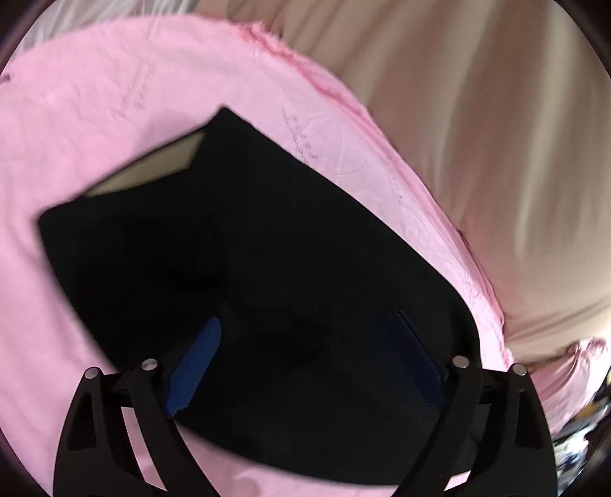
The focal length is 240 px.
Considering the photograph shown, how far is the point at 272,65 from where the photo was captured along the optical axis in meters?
0.33

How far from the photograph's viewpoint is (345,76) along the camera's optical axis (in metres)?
0.36

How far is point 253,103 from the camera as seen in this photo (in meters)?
0.25

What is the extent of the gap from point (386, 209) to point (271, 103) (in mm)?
237

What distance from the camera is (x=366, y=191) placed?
0.33 meters

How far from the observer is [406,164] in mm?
430

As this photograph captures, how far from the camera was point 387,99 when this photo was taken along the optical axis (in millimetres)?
353

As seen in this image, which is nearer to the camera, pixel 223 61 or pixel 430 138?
pixel 223 61

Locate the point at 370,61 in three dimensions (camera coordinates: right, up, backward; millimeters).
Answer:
(113, 335, -306)

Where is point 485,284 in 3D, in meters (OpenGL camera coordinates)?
(0.508, -0.101, -0.521)

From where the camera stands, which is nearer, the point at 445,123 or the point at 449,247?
the point at 445,123

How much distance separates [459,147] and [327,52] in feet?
1.00

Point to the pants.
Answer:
[228,267]

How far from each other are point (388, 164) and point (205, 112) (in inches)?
13.73

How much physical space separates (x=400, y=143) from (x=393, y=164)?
0.05 metres

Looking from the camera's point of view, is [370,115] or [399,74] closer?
[399,74]

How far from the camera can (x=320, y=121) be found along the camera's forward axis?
1.094 feet

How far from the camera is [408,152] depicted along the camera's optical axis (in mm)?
411

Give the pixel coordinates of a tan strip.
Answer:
[152, 172]
